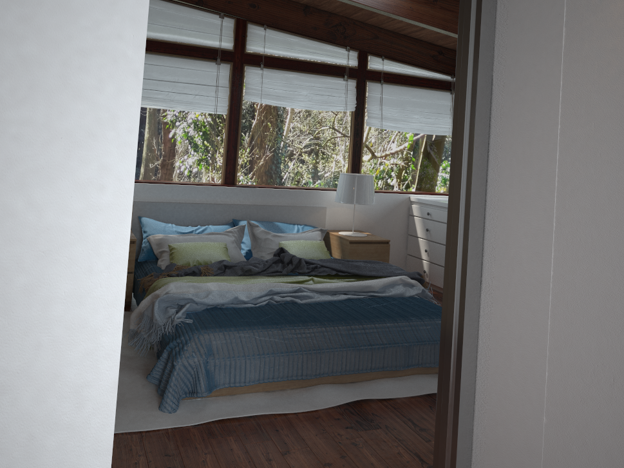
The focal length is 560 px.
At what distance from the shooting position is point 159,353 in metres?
3.31

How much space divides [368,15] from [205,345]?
12.8 ft

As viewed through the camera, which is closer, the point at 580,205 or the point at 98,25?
the point at 98,25

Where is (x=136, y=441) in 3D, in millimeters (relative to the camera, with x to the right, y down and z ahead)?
(-743, 864, 2586)

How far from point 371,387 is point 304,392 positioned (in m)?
0.39

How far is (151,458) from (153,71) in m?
3.54

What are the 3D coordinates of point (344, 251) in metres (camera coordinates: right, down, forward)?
(0.30, 0.16, 5.31)

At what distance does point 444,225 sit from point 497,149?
4.23 metres

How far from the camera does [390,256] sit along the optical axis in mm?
6142

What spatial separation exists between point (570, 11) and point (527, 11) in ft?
0.44

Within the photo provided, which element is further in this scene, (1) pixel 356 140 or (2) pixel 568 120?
(1) pixel 356 140

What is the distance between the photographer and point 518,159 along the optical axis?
4.50ft

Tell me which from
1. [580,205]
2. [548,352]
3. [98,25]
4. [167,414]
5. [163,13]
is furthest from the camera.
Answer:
[163,13]

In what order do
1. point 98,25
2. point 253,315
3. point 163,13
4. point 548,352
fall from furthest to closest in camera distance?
point 163,13
point 253,315
point 548,352
point 98,25

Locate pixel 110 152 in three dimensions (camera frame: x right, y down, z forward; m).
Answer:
(-0.20, -0.08, 0.55)

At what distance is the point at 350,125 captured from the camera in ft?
19.3

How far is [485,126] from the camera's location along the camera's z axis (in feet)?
4.76

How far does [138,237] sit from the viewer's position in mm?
5044

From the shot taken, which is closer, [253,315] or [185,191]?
[253,315]

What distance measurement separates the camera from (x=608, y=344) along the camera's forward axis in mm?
1177

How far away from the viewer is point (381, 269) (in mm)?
4383

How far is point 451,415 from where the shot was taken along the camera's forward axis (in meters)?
1.57

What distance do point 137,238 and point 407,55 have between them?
345cm
